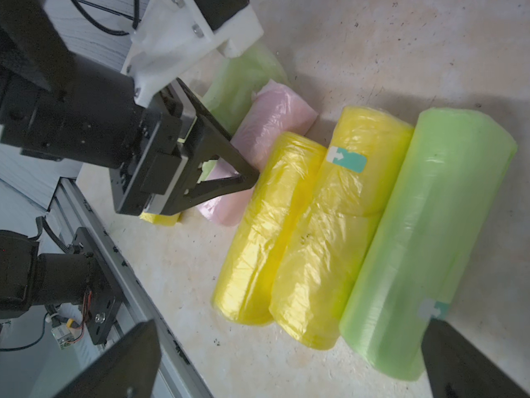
If the arm slides the green roll at pixel x=462, y=150 to the right in the image, does that move it away from or toward the yellow roll at pixel x=336, y=226? Away from
If someone viewed this photo upside down, would the yellow roll at pixel x=336, y=226 look higher than the green roll at pixel x=462, y=150 to them? Yes
After applying np.flipud to the image, which would appear lower, the green roll at pixel x=462, y=150 or the yellow roll at pixel x=336, y=226? The green roll
Is this statement false or true: the yellow roll at pixel x=336, y=226 is not to the right of the green roll at pixel x=462, y=150? True
